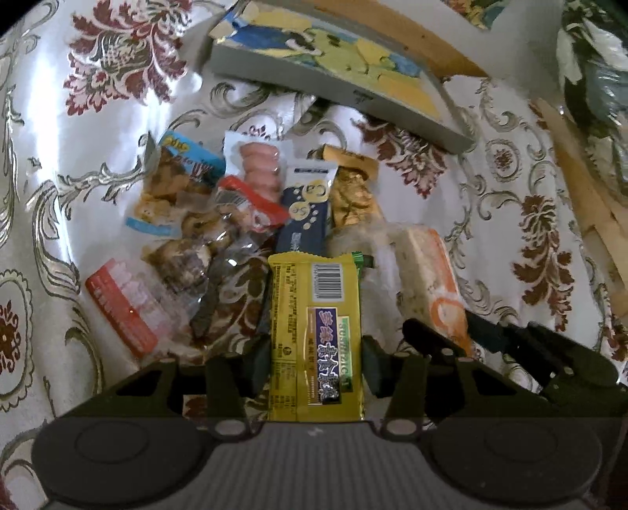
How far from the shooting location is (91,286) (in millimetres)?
134

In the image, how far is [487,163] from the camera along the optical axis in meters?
0.37

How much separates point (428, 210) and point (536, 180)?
20.4cm

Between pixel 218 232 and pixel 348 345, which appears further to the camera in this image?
pixel 218 232

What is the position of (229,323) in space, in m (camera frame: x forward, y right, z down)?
(0.185, -0.058, 0.034)

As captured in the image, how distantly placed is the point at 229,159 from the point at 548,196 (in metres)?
0.40

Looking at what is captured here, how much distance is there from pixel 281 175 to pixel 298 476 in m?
0.23

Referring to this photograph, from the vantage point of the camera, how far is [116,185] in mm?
172

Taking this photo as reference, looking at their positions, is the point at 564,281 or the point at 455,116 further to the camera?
the point at 455,116

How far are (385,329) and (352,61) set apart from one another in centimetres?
39.7

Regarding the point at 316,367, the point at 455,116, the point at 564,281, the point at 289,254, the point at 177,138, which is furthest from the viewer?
the point at 455,116

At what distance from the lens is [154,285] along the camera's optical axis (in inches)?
5.78

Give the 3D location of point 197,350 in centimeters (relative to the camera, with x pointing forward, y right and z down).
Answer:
(16.2, -7.3, 4.8)

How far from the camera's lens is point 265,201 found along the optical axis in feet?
0.71

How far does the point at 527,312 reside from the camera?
26.6 cm

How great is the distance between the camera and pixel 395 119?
0.998 ft

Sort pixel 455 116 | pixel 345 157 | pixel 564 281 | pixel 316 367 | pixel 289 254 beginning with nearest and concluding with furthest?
1. pixel 316 367
2. pixel 289 254
3. pixel 345 157
4. pixel 564 281
5. pixel 455 116

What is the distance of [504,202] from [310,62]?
1.072ft

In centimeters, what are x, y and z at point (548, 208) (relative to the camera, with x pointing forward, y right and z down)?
(29.1, 31.1, -8.5)

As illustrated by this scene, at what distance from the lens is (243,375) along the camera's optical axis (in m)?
0.10

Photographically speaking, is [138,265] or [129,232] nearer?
[138,265]

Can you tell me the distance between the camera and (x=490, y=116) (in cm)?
37.5

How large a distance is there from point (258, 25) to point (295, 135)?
9.26 inches
